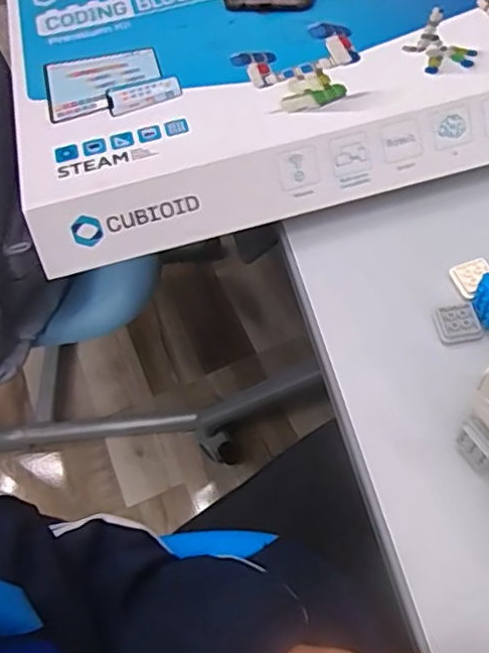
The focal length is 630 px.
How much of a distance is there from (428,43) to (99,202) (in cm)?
27.9

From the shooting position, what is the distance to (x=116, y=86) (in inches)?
19.38

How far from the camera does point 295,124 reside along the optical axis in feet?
1.466

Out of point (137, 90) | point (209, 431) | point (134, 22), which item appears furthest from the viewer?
point (209, 431)

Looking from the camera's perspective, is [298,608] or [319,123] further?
[319,123]

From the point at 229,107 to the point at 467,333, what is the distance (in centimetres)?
23.7

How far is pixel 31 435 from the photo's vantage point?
1052mm

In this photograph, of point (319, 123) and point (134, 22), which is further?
point (134, 22)

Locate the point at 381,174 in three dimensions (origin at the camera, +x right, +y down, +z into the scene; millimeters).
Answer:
(99, -109, 454)

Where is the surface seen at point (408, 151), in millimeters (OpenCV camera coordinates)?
(117, -125, 450)

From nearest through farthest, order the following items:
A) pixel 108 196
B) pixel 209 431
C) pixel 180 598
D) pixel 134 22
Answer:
pixel 180 598 → pixel 108 196 → pixel 134 22 → pixel 209 431

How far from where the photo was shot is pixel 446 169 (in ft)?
1.506

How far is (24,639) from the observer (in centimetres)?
31.4

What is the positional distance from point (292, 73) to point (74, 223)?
20.1 cm

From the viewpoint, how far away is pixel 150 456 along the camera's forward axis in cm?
104.5

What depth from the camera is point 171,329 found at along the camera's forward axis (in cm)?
116.8

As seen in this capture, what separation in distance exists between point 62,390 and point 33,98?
69.2 cm

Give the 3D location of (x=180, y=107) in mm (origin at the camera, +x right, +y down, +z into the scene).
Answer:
(-48, -164, 477)

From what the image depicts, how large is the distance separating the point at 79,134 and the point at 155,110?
59mm

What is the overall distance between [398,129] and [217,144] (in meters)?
0.129

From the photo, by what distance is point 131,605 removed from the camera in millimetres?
374

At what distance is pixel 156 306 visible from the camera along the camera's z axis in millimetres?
1169

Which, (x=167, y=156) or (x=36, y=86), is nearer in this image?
(x=167, y=156)
